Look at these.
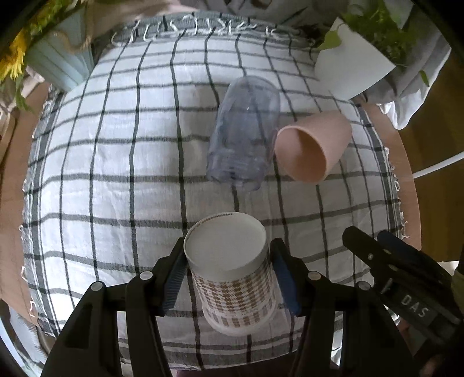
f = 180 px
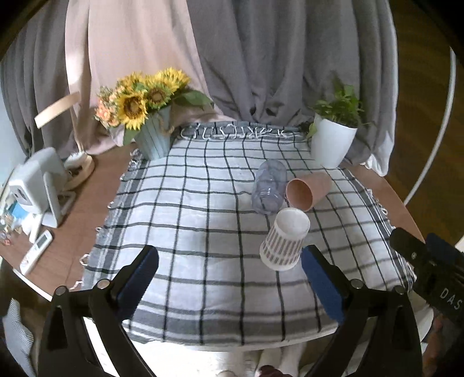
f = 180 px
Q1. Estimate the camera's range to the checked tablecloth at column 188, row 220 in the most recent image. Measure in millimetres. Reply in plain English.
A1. I'd estimate 354 mm.

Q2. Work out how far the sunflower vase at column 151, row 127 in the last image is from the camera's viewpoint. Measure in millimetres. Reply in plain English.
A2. Around 434 mm.

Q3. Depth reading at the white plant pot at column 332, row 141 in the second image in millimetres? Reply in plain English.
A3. Around 437 mm.

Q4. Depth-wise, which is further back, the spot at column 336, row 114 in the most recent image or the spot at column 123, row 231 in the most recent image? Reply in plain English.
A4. The more distant is the spot at column 336, row 114 in the most recent image.

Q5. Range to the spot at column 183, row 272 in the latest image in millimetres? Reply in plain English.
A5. That's 275 mm.

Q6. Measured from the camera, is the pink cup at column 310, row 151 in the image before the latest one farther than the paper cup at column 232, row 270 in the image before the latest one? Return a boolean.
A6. True

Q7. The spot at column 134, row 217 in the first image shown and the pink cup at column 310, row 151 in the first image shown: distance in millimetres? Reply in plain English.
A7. Straight line: 224 mm.

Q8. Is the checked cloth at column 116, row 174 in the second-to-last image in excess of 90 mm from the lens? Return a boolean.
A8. True

